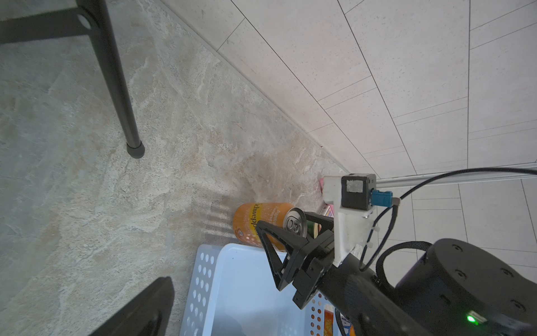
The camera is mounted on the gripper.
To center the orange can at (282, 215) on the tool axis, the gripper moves 0.03 m to the right and 0.07 m down.
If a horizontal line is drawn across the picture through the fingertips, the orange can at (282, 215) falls above it.
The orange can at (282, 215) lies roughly 0.16 m from the fingertips.
